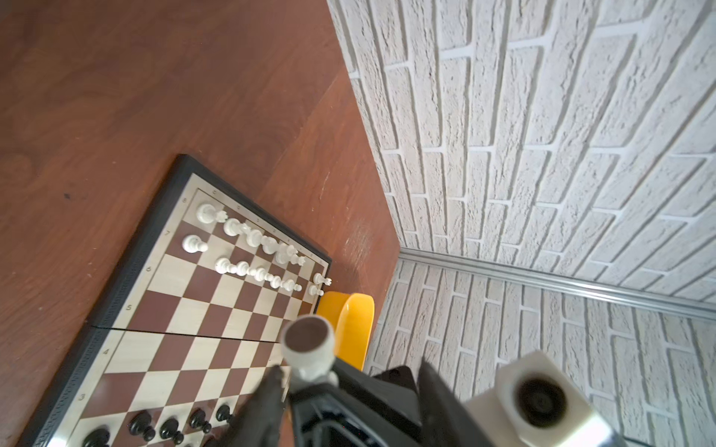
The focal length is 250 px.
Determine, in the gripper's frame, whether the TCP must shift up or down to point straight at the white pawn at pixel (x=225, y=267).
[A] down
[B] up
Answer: A
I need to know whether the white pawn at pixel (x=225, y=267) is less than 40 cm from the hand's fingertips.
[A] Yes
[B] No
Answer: A
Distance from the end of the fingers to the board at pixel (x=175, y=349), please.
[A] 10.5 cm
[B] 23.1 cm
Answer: B
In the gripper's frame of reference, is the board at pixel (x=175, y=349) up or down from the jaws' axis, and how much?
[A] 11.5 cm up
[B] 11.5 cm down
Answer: B
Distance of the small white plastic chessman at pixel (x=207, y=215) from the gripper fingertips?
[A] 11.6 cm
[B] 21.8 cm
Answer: B
